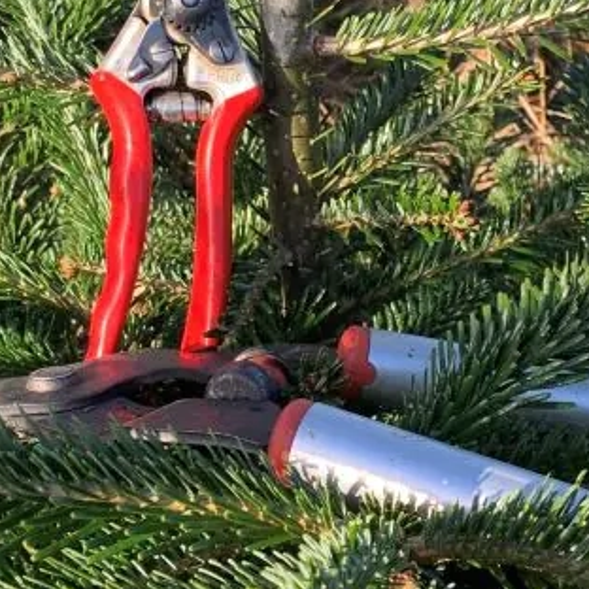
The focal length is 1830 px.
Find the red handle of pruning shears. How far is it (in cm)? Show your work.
Location: (136, 214)
Endpoints: (140, 93), (180, 346)
Apparent size = sqrt((180 - 140)^2 + (346 - 93)^2) = 256 px
Physical size: about 10.1 cm
Distance = focal length * physical size / apparent size = 1830 * 10.1 / 256 = 72.2 cm
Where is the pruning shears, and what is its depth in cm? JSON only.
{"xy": [172, 89], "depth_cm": 73.5}
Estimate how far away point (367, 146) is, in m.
0.771
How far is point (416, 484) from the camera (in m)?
0.569
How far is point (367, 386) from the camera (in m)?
0.678
